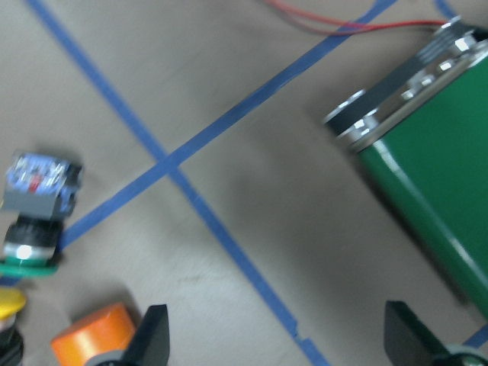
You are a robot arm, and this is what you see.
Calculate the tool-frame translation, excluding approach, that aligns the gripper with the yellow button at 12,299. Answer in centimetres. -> 16.3 centimeters left, 2.3 centimeters down
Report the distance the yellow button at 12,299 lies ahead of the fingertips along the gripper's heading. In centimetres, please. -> ~6.2 centimeters
